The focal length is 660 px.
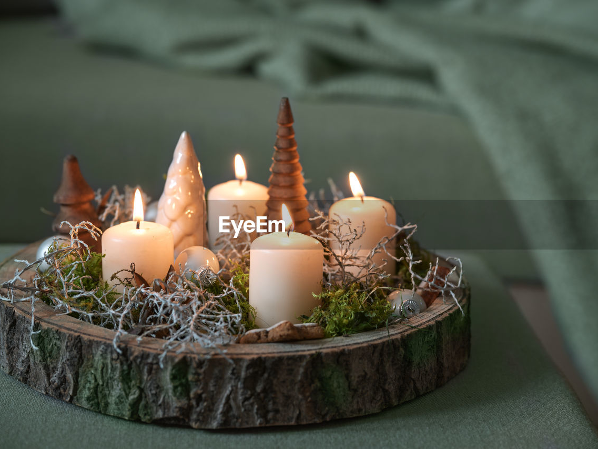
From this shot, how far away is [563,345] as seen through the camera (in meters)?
1.44

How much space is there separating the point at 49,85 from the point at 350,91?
71 cm

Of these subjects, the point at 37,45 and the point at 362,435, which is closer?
the point at 362,435

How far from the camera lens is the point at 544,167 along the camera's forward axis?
1.33 metres

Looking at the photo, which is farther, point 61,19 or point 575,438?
point 61,19

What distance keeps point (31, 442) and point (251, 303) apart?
0.24m

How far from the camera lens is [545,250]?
1276 millimetres

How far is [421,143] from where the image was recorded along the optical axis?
1495 mm

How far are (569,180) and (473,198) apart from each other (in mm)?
248

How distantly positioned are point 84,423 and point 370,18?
1.29 m

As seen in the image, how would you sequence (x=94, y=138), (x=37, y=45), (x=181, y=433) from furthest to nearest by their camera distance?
(x=37, y=45), (x=94, y=138), (x=181, y=433)

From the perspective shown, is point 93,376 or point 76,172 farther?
point 76,172

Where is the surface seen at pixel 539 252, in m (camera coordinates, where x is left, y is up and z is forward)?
(-0.47, -0.05, 1.29)

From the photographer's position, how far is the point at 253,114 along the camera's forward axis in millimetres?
1494

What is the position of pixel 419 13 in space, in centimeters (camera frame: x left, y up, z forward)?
(-33, 57, 179)

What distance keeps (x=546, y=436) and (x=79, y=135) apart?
122cm

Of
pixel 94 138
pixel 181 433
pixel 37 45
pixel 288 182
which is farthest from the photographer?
pixel 37 45

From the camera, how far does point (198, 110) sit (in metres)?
1.50

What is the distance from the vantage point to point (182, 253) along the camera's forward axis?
749mm

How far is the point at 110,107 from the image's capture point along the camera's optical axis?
151 centimetres

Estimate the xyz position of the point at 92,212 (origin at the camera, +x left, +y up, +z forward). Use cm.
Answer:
(26, 2, 84)

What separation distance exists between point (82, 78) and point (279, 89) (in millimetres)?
479

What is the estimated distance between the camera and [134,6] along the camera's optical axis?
68.8 inches
